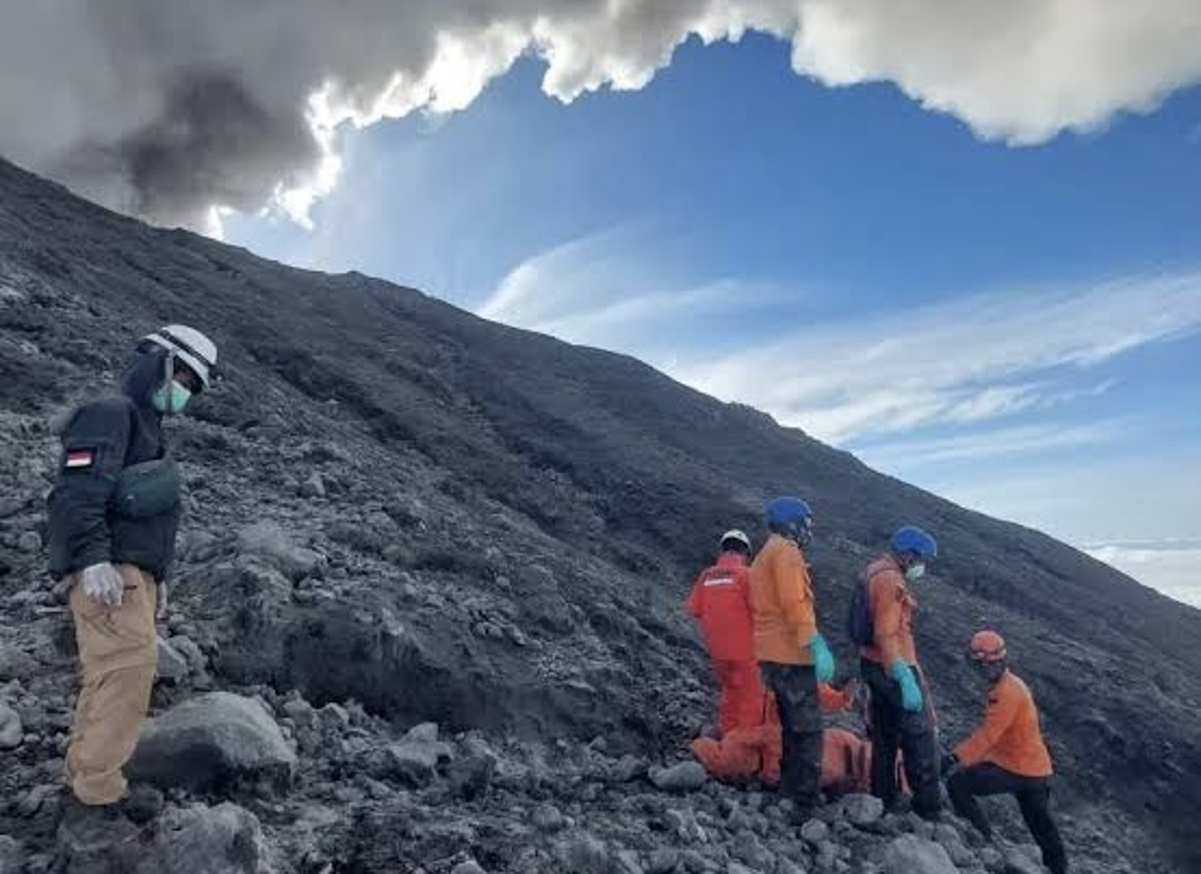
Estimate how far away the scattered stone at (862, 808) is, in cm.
675.4
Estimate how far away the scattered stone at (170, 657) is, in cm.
564.6
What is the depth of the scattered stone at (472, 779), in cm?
573.6
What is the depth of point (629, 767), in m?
6.875
